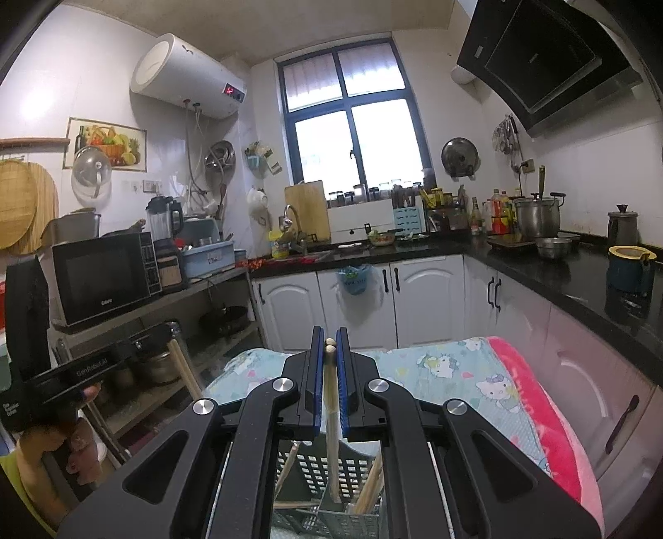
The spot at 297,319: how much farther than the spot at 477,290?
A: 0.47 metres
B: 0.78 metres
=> A
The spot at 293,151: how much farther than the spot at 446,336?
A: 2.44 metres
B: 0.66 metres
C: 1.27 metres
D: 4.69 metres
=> B
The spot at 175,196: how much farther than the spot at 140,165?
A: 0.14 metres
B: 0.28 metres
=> B
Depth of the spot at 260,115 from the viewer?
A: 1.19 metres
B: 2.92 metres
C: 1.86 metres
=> C
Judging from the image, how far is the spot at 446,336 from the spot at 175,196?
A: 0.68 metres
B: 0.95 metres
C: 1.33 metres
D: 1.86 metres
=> D
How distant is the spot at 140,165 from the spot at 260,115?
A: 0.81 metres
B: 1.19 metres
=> B
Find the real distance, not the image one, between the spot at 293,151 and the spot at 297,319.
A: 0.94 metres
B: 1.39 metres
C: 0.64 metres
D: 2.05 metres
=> B
